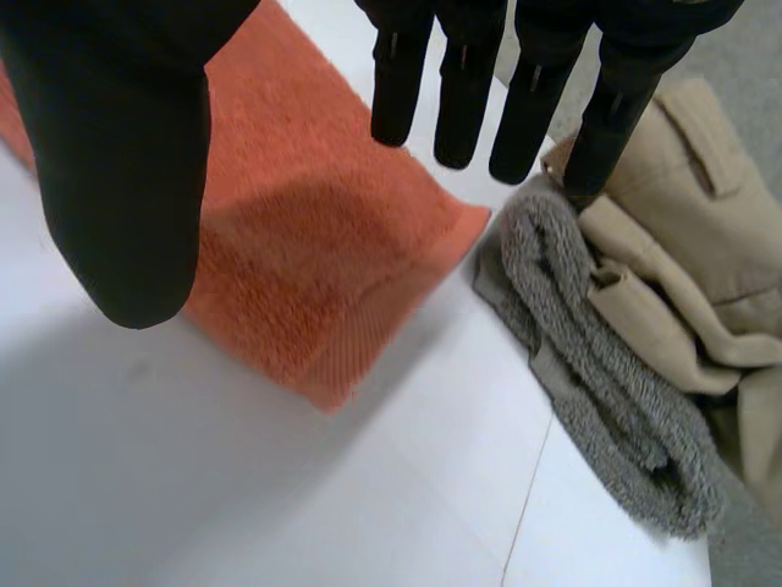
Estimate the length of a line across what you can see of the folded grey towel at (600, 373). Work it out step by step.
Actual size ≈ 18.2 cm
Opposite edges: (499, 212), (701, 534)
Size in the image = sqrt((701 - 499)^2 + (534 - 212)^2) = 380 px
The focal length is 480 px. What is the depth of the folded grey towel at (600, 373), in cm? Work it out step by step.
Depth = focal length * actual size / size in the image = 480 * 18.2 / 380 = 23.0 cm
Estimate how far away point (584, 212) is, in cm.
22.5
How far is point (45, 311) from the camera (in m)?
0.127
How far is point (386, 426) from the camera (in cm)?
17.7
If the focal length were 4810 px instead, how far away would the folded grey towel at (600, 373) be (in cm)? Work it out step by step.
Depth = focal length * actual size / size in the image = 4810 * 18.2 / 380 = 230.4 cm
